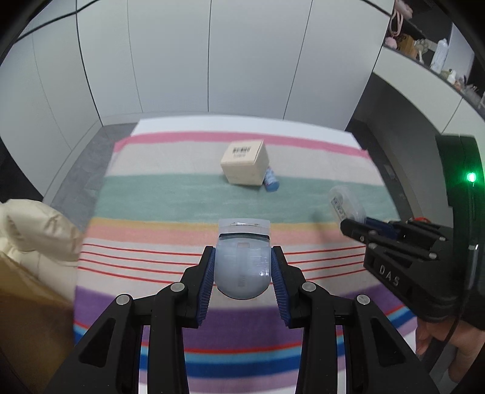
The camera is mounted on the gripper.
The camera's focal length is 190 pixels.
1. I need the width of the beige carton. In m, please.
0.069 m
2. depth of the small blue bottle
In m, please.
0.263 m
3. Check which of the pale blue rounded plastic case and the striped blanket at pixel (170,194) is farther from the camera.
the striped blanket
